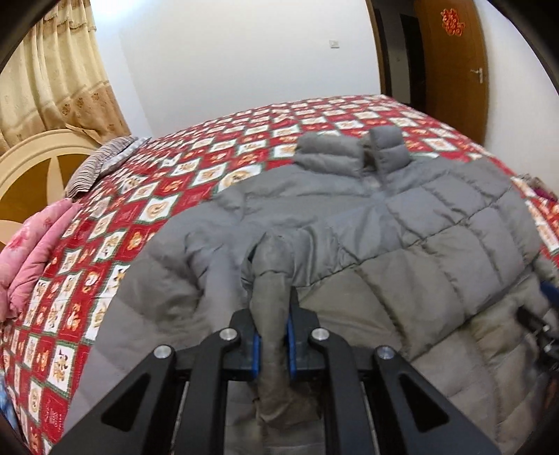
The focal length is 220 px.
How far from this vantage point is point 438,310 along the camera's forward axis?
113 millimetres

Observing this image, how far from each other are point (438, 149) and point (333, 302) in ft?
1.552

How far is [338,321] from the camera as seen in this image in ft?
0.426

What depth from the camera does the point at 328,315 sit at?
13.4cm

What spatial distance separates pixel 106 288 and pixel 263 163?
0.365 metres

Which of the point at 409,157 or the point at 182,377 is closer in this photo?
the point at 182,377

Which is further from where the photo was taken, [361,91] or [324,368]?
[361,91]

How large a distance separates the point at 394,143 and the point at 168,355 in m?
0.362

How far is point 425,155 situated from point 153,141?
141.0 cm

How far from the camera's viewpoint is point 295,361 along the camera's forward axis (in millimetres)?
66

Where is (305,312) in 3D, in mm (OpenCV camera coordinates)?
(15, 34, 93)

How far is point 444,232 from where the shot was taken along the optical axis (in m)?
0.164

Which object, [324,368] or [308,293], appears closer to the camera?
[324,368]

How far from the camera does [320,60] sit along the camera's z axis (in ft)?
4.726

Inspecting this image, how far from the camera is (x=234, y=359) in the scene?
6.8 centimetres

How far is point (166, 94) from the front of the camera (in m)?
1.603

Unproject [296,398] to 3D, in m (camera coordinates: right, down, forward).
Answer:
(0.010, 0.070, 0.075)

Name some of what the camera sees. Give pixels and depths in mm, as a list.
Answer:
- grey sleeve cuff (271, 291): 102 mm
